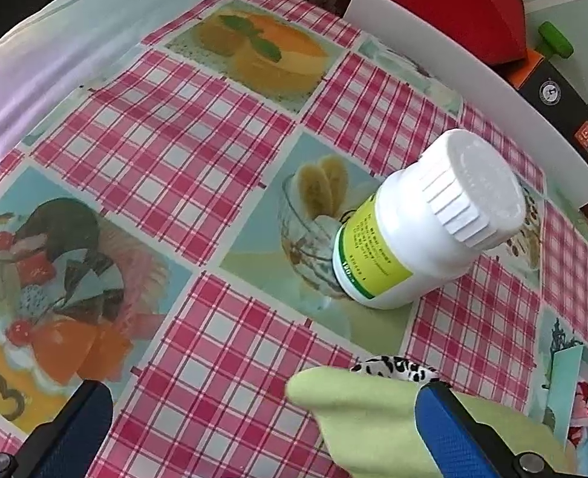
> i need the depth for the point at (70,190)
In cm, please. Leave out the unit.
17.5
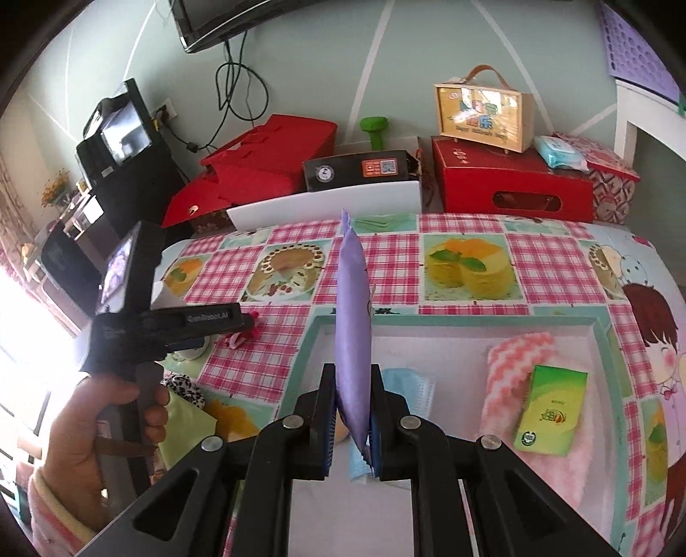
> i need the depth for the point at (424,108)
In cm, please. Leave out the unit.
51.7
